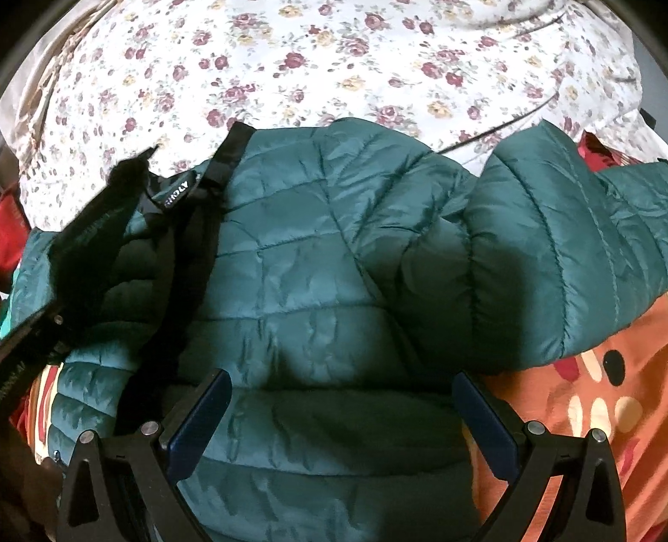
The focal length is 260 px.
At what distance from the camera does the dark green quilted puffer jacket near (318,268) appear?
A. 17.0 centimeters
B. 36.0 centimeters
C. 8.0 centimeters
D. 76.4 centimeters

A. 17.0 centimeters

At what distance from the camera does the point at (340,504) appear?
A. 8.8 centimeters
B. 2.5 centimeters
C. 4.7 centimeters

A. 8.8 centimeters

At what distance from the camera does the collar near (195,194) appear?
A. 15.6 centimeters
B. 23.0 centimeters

B. 23.0 centimeters

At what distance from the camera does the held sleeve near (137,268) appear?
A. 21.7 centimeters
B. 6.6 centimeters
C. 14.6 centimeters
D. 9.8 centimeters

A. 21.7 centimeters

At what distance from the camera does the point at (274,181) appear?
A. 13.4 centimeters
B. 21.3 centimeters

B. 21.3 centimeters

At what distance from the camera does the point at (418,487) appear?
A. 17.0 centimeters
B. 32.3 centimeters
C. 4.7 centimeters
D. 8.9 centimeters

D. 8.9 centimeters

